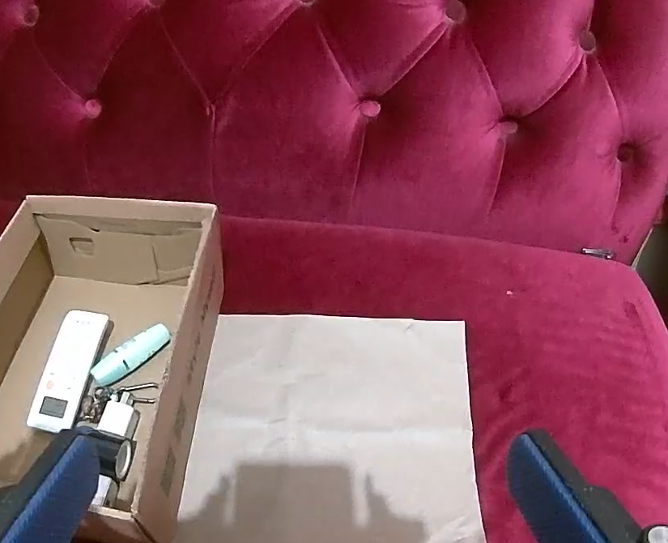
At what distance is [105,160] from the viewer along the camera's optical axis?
2.002 feet

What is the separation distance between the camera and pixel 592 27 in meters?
0.520

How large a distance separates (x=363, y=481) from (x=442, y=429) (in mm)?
91

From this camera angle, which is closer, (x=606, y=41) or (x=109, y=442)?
(x=109, y=442)

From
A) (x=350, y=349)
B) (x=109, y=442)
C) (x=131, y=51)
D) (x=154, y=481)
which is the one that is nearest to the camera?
(x=154, y=481)

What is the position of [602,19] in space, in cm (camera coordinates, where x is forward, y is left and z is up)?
(50.8, -34.6, 32.1)

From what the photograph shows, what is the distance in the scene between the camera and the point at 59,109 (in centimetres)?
57.3

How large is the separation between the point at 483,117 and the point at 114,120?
1.538 feet

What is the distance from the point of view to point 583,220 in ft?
2.088

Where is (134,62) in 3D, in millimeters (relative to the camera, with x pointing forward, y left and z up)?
(544, 244, 262)

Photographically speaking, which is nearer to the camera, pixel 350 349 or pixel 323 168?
pixel 350 349

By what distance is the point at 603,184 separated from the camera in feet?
1.996

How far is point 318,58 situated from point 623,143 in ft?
1.385

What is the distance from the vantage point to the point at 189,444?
1.285 feet

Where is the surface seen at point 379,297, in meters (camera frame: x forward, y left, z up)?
(0.551, -0.050, -0.028)

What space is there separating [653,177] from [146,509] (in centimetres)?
72.4

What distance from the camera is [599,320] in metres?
0.554

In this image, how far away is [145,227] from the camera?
0.474 meters

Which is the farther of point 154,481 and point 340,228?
point 340,228

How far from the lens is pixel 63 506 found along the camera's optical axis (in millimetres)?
84

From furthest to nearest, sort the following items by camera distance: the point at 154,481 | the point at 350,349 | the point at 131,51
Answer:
1. the point at 131,51
2. the point at 350,349
3. the point at 154,481

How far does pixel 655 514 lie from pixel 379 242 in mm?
455

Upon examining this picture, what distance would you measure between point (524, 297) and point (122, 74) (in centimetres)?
56.8
